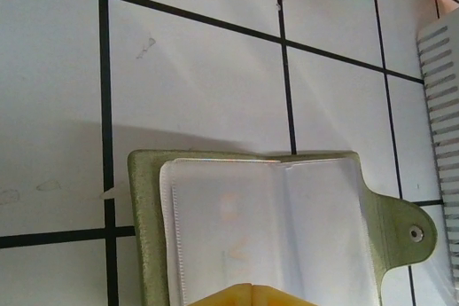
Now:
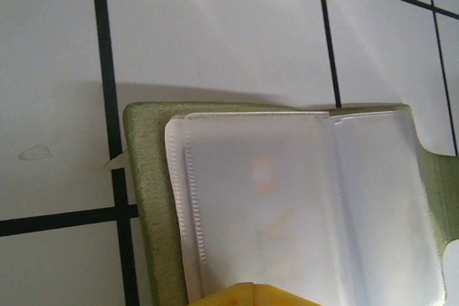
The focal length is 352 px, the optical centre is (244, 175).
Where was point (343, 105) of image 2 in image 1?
[298, 151]
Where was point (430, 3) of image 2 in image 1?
[381, 66]
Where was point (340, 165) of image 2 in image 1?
[289, 202]
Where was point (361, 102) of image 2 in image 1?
[315, 149]
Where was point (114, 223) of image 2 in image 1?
[104, 240]
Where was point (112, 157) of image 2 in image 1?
[105, 189]
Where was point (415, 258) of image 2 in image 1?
[352, 281]
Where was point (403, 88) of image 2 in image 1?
[353, 137]
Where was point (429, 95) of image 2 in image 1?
[377, 143]
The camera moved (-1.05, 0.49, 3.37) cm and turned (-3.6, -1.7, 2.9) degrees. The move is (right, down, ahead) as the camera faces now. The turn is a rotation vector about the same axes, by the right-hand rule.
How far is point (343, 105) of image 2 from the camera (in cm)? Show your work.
Same point in image 1: (298, 151)
Lens distortion: small
Without the rotation = (298, 151) rotated by (3.6, 1.7, -2.9) degrees = (307, 125)
Shift in x = 307 - 343 = -36 px
Pixels from centre = 307 - 244 = 63 px
Depth = (focal length * move right - pixels from centre * move ahead) / shift = (352 * (-1.05) - 63 * 3.37) / (-36) = (-369.6 - 212.31) / (-36) = -581.91 / (-36) = 16.2 cm
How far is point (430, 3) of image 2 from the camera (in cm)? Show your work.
Same point in image 1: (381, 66)
Lens distortion: small
Without the rotation = (381, 66) rotated by (3.6, 1.7, -2.9) degrees = (390, 32)
Shift in x = 390 - 430 = -40 px
Pixels from centre = 390 - 244 = 146 px
Depth = (focal length * move right - pixels from centre * move ahead) / shift = (352 * (-1.05) - 146 * 3.37) / (-40) = (-369.6 - 492.02) / (-40) = -861.62 / (-40) = 21.5 cm
